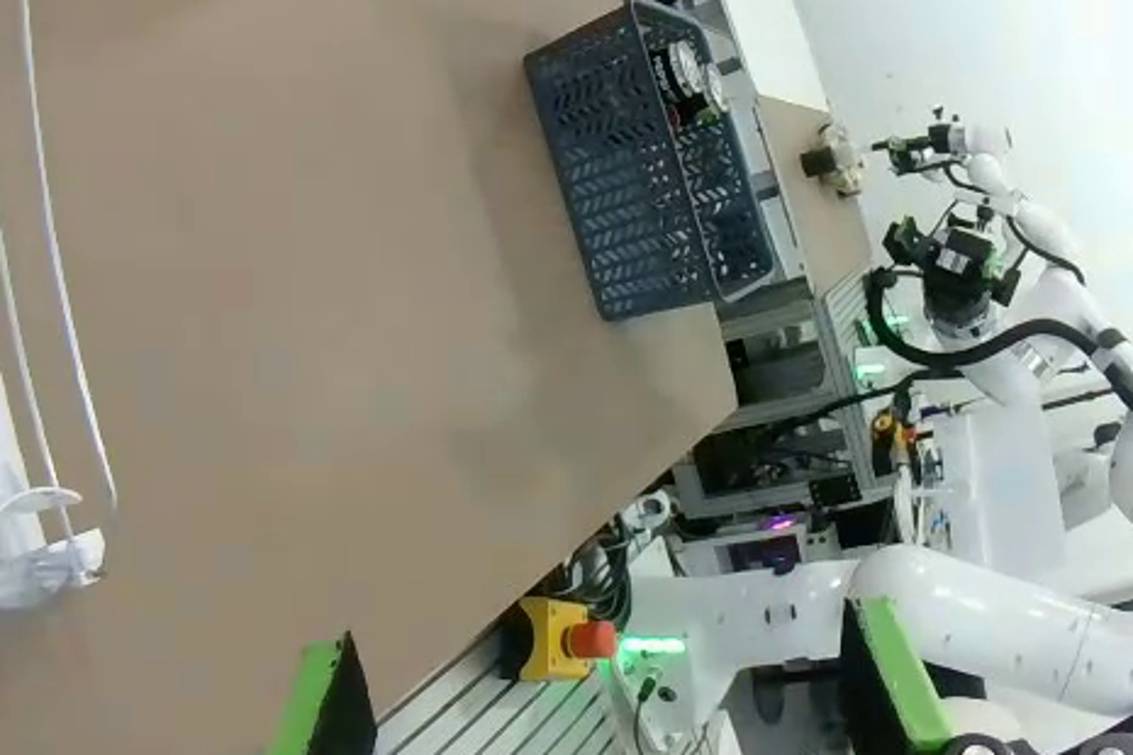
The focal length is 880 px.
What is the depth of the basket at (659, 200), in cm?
83.9
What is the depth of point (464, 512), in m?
0.610
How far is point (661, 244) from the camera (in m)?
0.811
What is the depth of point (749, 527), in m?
3.017
